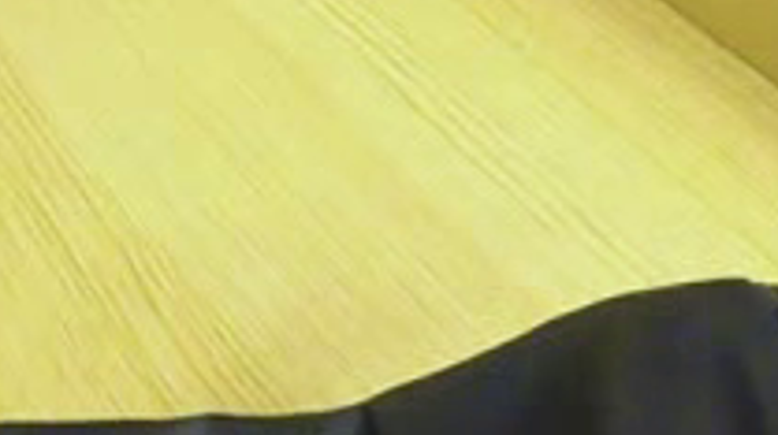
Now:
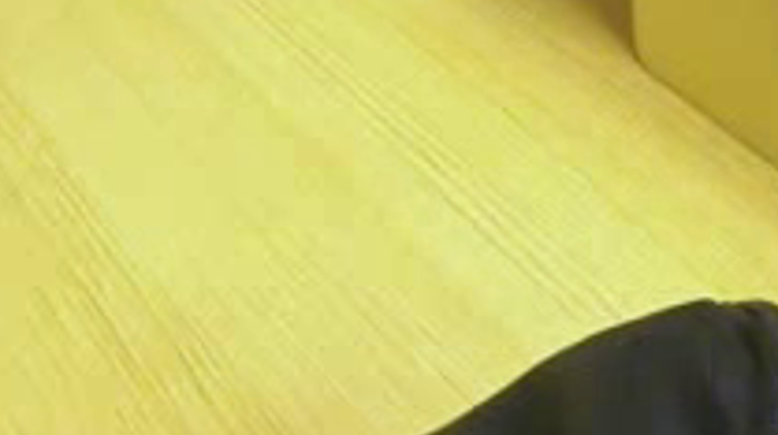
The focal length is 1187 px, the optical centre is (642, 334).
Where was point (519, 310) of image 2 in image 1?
[487, 220]
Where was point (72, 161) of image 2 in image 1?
[30, 74]
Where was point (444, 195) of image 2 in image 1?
[413, 103]
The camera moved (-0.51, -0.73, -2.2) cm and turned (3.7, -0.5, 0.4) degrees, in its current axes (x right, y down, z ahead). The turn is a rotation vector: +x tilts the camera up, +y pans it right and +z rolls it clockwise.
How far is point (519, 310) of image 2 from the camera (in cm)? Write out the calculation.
Same point in image 1: (487, 220)
Lens distortion: too large to triangulate
Depth by eye ≈ 45.4 cm
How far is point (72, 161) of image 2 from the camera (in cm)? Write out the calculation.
Same point in image 1: (30, 74)
Lens distortion: too large to triangulate
Depth by eye ≈ 48.8 cm
